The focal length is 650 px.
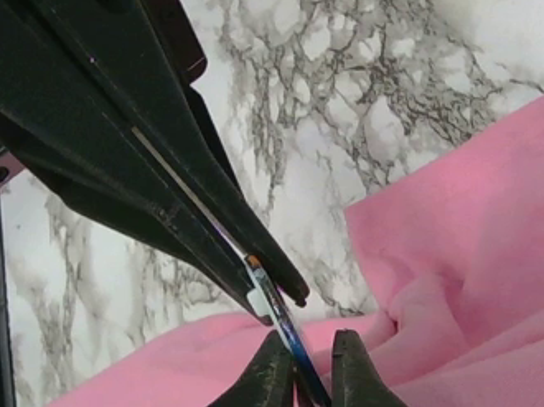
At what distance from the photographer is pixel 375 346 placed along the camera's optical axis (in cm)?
29.1

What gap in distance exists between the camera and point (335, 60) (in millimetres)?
389

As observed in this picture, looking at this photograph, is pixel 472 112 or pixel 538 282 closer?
pixel 538 282

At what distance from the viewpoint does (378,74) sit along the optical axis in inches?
14.18

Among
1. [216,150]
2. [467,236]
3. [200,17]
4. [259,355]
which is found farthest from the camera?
[200,17]

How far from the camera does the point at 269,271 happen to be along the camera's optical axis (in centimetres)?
15.6

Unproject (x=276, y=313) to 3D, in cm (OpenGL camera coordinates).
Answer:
(0.1, -2.6, -15.1)

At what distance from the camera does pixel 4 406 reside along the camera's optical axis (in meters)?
0.534

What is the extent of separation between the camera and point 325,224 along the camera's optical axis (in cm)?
34.9

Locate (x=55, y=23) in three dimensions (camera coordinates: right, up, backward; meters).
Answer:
(-0.043, 0.036, -0.140)

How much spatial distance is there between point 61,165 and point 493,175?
7.55 inches

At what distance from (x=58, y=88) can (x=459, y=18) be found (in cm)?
24.8

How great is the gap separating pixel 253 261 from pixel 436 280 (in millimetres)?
154

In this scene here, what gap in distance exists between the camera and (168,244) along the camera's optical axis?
177 millimetres

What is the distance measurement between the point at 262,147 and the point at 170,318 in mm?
123

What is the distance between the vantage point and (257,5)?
463 millimetres

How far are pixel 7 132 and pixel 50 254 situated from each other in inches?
16.13

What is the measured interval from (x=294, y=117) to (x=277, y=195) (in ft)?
0.162

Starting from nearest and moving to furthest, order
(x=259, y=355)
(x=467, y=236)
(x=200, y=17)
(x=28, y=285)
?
(x=259, y=355) < (x=467, y=236) < (x=200, y=17) < (x=28, y=285)

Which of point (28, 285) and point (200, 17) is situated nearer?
point (200, 17)

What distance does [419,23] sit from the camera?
351 millimetres

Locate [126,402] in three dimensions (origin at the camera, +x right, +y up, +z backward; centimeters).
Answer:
(-9.3, -12.8, -41.8)

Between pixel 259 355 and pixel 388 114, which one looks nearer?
pixel 259 355
